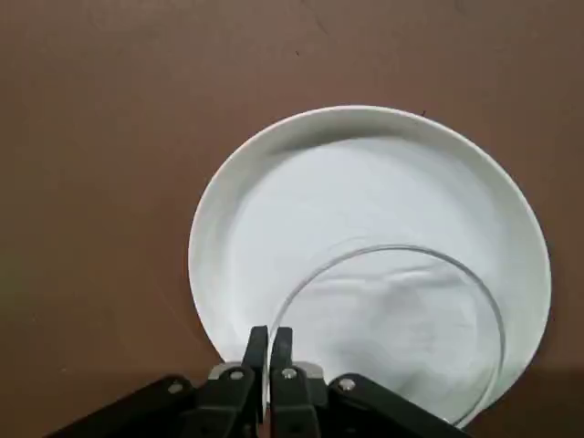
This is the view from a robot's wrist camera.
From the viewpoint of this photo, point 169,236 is 226 millimeters away.
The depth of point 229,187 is 194 millimeters.
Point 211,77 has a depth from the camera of 193 millimeters.
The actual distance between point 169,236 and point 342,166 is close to 119 millimeters.
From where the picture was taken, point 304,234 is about 197 millimeters away.
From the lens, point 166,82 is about 201 millimeters away.
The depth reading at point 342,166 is 183 millimeters.
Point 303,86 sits 181 millimeters from the camera.
